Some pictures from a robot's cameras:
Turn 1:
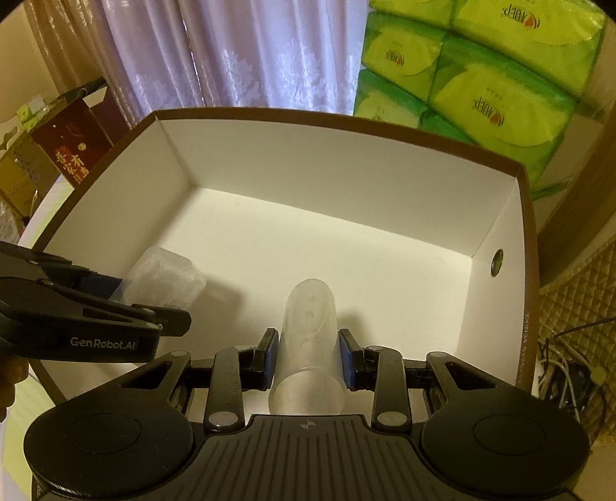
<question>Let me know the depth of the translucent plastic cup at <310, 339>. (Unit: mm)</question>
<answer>118 mm.</answer>
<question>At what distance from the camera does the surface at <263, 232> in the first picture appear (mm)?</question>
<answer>286 mm.</answer>
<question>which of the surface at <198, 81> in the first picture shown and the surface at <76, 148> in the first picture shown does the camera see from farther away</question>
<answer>The surface at <198, 81> in the first picture shown.</answer>
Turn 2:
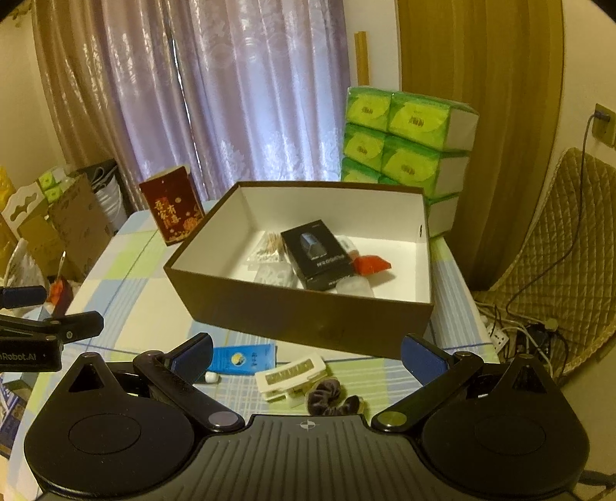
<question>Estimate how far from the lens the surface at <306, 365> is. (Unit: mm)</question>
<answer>348 mm.</answer>
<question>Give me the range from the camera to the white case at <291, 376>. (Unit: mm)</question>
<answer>332 mm.</answer>
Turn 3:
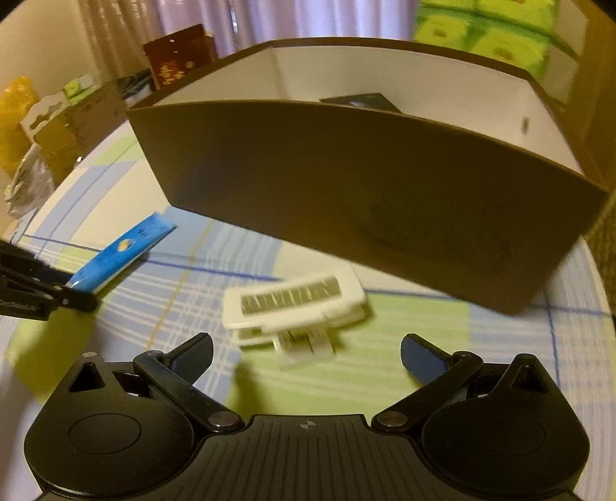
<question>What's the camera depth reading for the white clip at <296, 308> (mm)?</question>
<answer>166 mm.</answer>
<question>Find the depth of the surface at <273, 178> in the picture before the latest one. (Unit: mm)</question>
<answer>1571 mm.</answer>
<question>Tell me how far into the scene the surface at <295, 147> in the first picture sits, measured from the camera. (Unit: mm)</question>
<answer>222 mm.</answer>
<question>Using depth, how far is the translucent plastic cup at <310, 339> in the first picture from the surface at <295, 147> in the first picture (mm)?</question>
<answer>165 mm.</answer>
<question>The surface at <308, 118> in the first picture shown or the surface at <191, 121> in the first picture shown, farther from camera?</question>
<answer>The surface at <191, 121> in the first picture shown.</answer>
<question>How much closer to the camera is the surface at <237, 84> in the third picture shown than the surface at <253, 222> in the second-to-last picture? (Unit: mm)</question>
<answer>287 mm.</answer>
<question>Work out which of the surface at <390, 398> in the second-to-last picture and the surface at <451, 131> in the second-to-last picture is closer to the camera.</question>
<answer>The surface at <390, 398> in the second-to-last picture.</answer>
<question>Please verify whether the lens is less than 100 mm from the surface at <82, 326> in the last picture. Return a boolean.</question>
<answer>False</answer>
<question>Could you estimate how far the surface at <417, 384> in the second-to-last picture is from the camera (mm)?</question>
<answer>325 mm.</answer>
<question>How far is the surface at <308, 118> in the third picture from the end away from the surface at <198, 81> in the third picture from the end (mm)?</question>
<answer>1228 mm.</answer>
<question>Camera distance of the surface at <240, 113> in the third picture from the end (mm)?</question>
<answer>212 mm.</answer>
